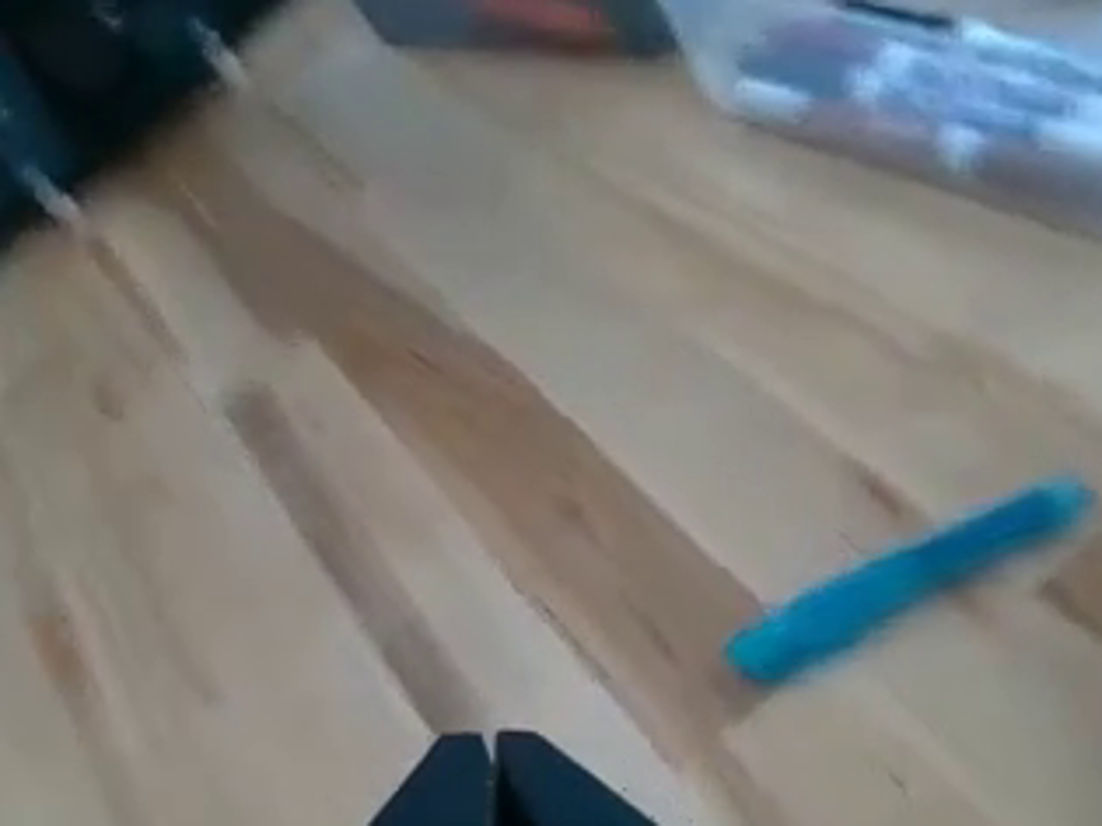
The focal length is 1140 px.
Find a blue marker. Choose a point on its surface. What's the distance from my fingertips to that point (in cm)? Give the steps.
Where the fingertips would meet: pixel (499, 778), depth ≈ 10.9 cm
Blue marker: pixel (904, 582), depth ≈ 26.3 cm
Ahead = object depth - fingertip depth = 26.3 - 10.9 = 15.4 cm
Right of the fingertips ≈ 10.9 cm
Down from the fingertips ≈ -1.9 cm
Distance = √(ahead² + right² + down²) = √(15.4² + 10.9² + (-1.9)²) = 19.0 cm
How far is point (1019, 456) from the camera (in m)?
0.269
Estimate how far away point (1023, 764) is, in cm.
23.5
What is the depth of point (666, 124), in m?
0.391
